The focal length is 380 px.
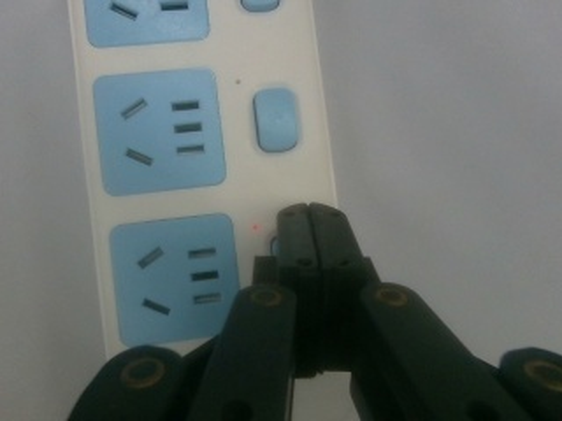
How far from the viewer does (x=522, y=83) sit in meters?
0.153

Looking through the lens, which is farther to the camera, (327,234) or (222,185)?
(222,185)

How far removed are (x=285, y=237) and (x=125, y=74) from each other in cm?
6.8

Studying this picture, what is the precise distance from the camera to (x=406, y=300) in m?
0.070

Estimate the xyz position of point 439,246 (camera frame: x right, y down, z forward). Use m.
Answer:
(0.060, 0.014, 0.146)

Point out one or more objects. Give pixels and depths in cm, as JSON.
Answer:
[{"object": "power strip", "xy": [209, 176], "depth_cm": 10.8}]

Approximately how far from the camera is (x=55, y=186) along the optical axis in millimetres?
132

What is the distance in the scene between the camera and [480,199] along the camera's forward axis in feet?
0.488

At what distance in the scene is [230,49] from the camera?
0.110m

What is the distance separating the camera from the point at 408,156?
14.6 cm

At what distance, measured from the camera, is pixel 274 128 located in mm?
110

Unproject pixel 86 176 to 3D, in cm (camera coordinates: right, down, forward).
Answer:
(-5.4, -1.0, 10.5)

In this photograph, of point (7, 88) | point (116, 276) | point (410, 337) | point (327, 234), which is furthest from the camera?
point (7, 88)

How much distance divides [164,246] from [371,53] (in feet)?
0.345

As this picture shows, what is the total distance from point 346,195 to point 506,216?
6.4 cm

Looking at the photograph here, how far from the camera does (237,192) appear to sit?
0.109 m

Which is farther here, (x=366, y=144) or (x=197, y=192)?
(x=366, y=144)
